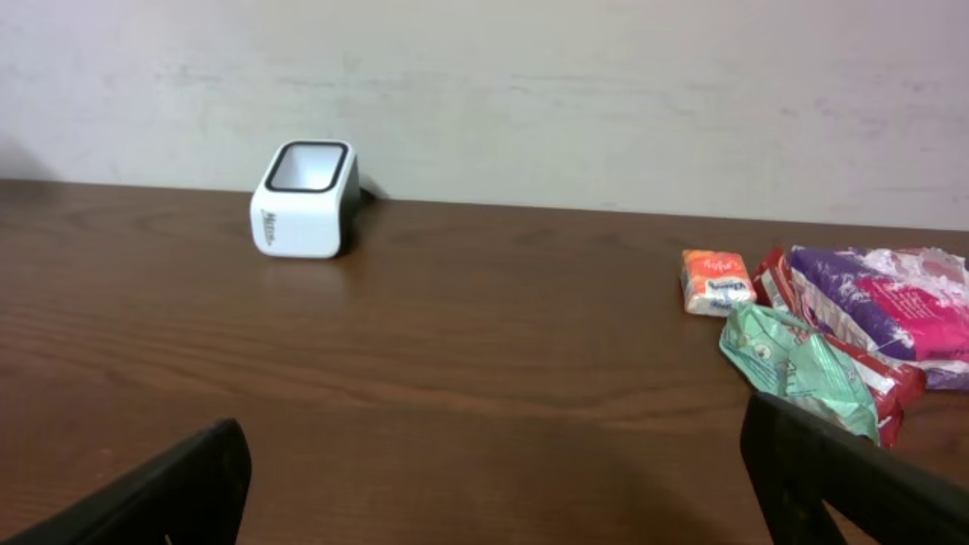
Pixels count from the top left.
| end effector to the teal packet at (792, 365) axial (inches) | 8 |
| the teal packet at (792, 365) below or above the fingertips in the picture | above |
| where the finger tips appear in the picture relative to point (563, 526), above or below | above |
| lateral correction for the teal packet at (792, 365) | right |
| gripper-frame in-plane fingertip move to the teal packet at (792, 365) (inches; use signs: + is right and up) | (8, -5) |
